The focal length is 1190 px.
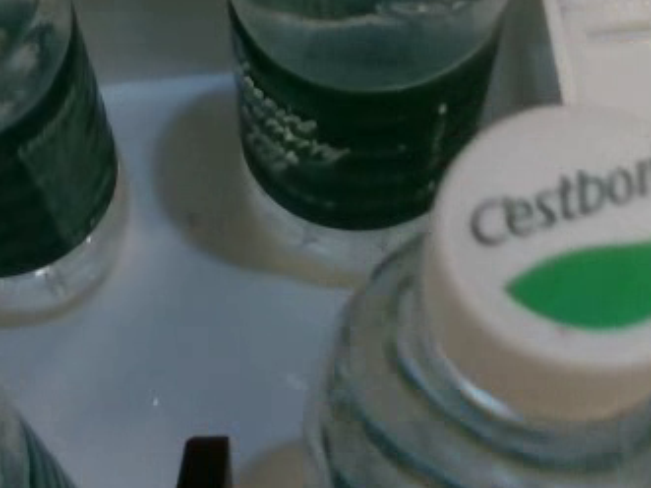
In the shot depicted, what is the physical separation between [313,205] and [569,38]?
0.07 meters

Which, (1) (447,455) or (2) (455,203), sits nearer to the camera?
(2) (455,203)

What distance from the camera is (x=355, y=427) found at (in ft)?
0.55

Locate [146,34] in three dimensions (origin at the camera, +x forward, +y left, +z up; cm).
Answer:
(33.8, 5.1, 6.0)

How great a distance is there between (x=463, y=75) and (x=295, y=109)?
3.6 centimetres

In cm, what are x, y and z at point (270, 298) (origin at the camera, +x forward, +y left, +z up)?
(33.0, 1.5, -1.5)

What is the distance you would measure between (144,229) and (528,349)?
22.7 centimetres

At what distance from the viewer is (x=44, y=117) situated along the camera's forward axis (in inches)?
9.76

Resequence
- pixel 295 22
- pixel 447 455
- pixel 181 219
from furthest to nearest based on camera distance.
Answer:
pixel 181 219, pixel 295 22, pixel 447 455

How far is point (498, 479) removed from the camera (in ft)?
0.51

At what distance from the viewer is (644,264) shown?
126 mm

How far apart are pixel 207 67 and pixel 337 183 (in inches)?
3.86

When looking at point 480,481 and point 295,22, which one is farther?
point 295,22

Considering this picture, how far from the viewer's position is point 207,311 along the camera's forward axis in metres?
0.33

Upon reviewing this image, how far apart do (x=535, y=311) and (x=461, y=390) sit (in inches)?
0.83

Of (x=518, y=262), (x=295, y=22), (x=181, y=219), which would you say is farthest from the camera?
(x=181, y=219)

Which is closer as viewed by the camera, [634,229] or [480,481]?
[634,229]

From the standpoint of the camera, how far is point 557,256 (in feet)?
0.41

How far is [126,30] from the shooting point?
335mm

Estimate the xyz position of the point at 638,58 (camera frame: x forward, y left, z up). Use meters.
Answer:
(0.272, -0.070, 0.042)

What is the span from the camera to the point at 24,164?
0.25m

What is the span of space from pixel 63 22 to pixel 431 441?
0.13 metres

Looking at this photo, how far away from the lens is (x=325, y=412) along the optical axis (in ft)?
0.59
